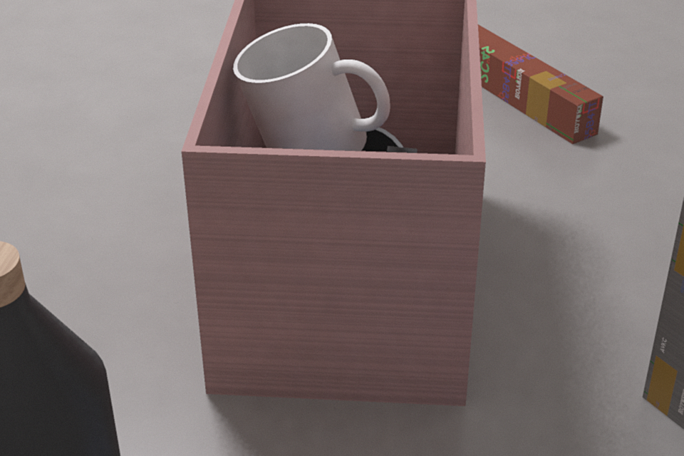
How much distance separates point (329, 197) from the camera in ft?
2.500

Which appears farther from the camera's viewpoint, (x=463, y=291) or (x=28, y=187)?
(x=28, y=187)

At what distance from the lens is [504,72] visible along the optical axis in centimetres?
123.0

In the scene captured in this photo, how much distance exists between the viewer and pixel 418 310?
81.4 centimetres

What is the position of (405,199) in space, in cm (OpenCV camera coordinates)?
(4.3, -1.9, 75.9)

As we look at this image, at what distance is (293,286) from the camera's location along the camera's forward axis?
0.809 m

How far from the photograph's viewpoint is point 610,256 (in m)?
1.019

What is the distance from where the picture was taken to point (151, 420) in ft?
2.805

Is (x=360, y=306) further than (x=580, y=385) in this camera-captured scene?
No

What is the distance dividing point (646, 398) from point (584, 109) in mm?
382

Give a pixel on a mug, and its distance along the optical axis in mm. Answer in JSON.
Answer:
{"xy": [307, 92], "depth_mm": 849}

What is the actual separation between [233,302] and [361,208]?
0.416 feet

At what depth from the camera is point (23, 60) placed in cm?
133.1

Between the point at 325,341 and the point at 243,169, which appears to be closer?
the point at 243,169

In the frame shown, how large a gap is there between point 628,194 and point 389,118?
24.6 cm

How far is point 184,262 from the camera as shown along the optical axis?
1.013 metres

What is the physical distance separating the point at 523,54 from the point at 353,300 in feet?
1.718

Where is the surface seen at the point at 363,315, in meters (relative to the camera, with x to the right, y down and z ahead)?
(0.016, 0.064, 0.820)
